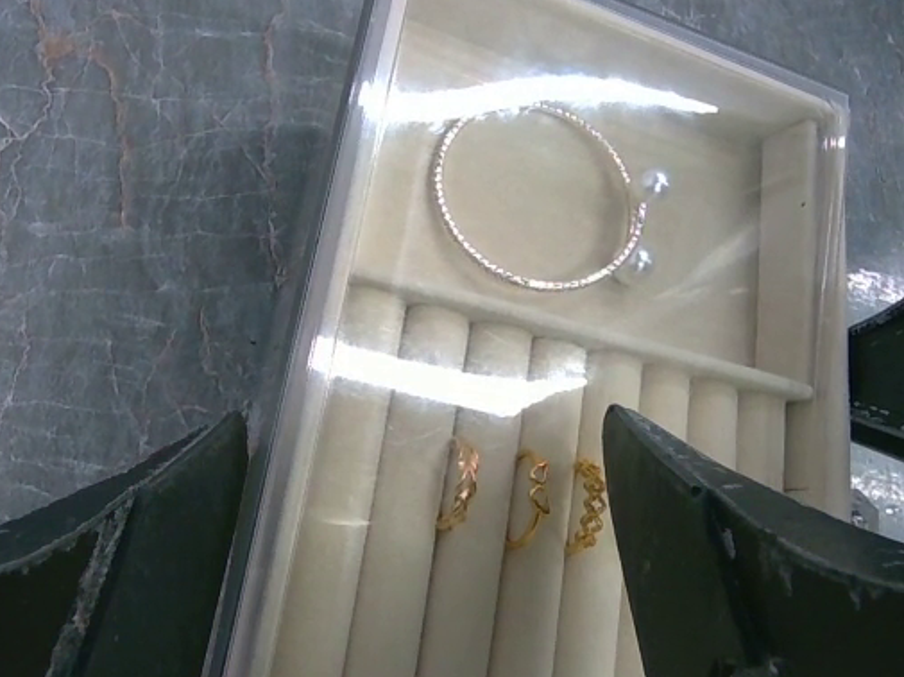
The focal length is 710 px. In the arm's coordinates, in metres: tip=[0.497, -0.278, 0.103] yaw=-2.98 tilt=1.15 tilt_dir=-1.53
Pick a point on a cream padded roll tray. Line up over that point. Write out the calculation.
Cream padded roll tray: pixel (450, 391)
Going straight down, the gripper lands at: (421, 429)
Offset right in the image: about 0.007 m
Offset up in the image: about 0.009 m
Image right, in the arm's axes = (cos(yaw), sin(yaw)) = (cos(-2.98), sin(-2.98)) = (-0.987, -0.161)
Image up, in the arm's axes = (-sin(yaw), cos(yaw)) = (0.161, -0.987)
Move = offset right * image right + offset up * image up = 0.007 * (-0.987, -0.161) + 0.009 * (0.161, -0.987) = (-0.005, -0.010) m
New position = tip + move = (0.497, -0.278) + (-0.005, -0.010) = (0.492, -0.288) m
Length of the move = sqrt((-0.005)^2 + (-0.010)^2) = 0.011 m
Lined up before the move (within 0.02 m)? 0.011 < 0.02, so yes
